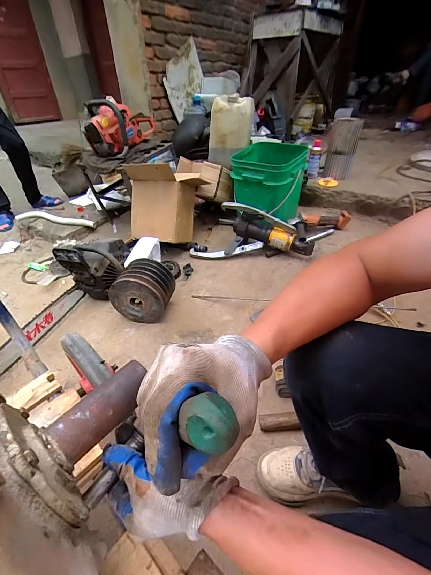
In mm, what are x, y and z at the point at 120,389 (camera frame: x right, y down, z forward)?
(-106, 113, 304)

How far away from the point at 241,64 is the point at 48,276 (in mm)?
1249

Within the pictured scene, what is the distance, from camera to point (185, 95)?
1328mm

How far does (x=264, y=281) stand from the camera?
46.20 inches

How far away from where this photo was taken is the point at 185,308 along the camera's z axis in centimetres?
112.2

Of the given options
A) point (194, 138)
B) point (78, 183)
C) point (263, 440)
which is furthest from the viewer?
point (78, 183)

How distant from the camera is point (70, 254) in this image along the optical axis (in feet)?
3.209

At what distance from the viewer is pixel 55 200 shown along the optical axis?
1.664 m

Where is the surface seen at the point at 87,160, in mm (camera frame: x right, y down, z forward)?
(-554, -550, 1182)

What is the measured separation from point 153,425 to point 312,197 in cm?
134.8

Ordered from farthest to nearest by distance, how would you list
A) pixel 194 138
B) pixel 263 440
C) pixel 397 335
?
1. pixel 194 138
2. pixel 263 440
3. pixel 397 335

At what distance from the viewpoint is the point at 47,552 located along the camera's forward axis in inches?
7.16

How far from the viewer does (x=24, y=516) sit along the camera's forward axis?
18.5 cm

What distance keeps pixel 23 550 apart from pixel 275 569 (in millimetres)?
198

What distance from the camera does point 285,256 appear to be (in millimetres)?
1214

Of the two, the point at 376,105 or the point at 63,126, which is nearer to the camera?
the point at 376,105

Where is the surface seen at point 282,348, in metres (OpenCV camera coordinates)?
(0.067, 0.060, 0.272)

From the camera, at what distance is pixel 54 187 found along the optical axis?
170.3 centimetres

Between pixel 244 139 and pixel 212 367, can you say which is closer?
pixel 212 367

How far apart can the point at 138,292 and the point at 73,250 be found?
276 mm

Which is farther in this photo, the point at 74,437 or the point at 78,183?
the point at 78,183

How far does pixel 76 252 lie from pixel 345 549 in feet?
3.332

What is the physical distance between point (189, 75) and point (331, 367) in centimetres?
139.0
